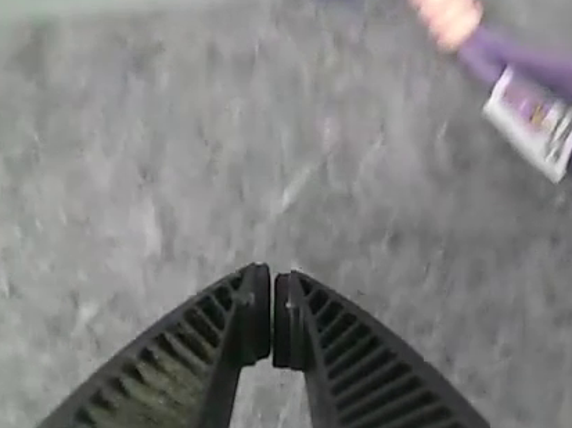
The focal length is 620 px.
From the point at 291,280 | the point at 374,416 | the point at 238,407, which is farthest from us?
the point at 238,407

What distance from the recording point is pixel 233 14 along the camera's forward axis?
0.606ft

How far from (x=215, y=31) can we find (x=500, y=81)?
0.09 m

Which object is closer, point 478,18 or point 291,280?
point 291,280

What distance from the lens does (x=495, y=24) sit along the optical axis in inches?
7.26

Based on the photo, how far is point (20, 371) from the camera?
164 millimetres

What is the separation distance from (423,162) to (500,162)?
2.2 cm

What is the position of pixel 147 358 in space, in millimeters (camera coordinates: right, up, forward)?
(-23, -24, 106)

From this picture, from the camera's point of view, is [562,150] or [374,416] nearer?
[374,416]

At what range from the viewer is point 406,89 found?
0.590 feet

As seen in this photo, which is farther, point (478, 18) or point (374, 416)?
point (478, 18)

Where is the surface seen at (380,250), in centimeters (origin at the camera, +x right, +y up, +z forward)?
(2.6, -1.0, 17.0)

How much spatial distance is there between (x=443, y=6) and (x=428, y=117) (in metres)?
0.03

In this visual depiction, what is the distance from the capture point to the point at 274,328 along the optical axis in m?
0.13

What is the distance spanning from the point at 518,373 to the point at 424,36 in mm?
99

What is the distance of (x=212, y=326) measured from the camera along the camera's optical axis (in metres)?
0.11

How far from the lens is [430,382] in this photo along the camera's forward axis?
0.318 ft

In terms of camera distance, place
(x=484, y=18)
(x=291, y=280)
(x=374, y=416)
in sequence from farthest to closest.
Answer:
(x=484, y=18) > (x=291, y=280) > (x=374, y=416)

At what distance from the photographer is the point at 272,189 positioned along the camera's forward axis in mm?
174

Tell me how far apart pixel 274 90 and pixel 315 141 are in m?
0.02

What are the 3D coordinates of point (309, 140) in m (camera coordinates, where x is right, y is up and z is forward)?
(0.007, 0.021, 0.176)

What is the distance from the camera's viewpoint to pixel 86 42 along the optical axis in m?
0.18

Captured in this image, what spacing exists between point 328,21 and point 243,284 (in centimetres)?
9.5
